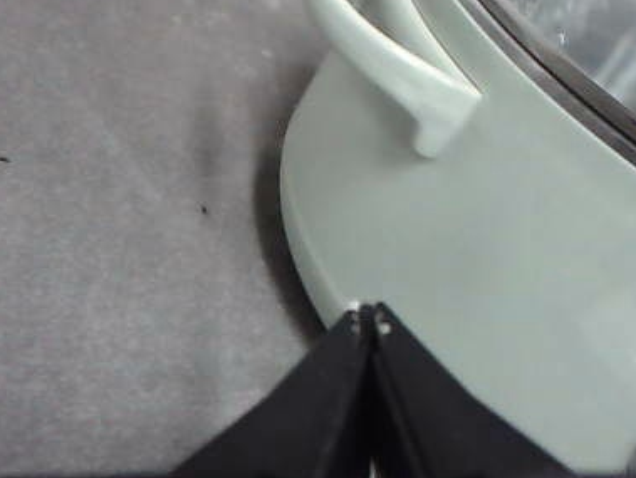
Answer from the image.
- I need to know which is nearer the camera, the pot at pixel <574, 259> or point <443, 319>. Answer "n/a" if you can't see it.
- the pot at pixel <574, 259>
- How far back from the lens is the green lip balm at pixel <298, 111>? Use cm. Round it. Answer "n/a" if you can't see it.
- n/a
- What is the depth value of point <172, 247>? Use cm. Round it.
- around 29 cm
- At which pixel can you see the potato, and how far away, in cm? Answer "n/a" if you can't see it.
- n/a
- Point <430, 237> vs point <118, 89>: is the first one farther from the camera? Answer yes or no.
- no
